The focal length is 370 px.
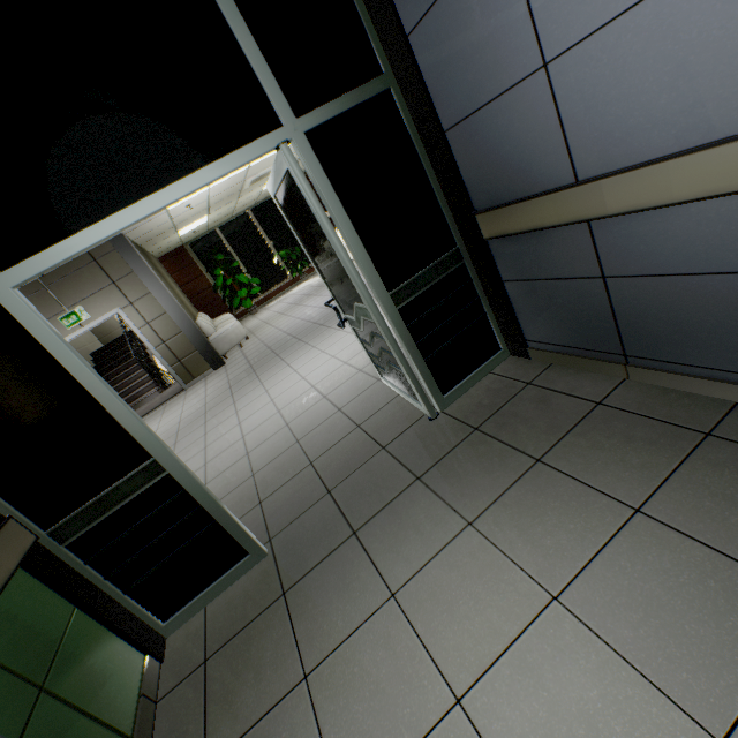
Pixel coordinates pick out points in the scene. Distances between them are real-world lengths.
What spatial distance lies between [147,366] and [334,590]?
9.90m

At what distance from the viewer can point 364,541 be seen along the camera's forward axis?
209 cm

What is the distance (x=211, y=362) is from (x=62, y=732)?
7.60m

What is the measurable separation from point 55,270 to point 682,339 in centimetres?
938

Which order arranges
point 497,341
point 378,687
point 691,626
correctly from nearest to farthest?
point 691,626 → point 378,687 → point 497,341

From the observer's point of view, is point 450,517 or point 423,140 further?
point 423,140

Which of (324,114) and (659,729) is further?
(324,114)

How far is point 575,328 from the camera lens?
222cm

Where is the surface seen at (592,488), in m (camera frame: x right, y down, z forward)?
(1.02, 0.54, 1.68)

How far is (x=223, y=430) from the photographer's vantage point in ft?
15.9

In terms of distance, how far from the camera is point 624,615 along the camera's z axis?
125 cm

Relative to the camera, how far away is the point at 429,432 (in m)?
2.62

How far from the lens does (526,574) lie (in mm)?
1516

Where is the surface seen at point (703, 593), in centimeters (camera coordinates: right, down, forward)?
(109, 73, 120)

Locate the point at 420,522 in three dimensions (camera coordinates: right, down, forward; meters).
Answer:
(0.28, 0.84, 2.00)

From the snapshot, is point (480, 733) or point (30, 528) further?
point (30, 528)

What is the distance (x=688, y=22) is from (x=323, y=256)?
2066 mm

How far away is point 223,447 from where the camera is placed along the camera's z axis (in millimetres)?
4348

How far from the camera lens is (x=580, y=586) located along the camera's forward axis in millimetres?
1387

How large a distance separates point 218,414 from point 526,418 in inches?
182

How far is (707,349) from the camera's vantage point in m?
1.66

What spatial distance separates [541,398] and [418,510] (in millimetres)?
1048

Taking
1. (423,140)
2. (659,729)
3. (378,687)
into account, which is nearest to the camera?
(659,729)
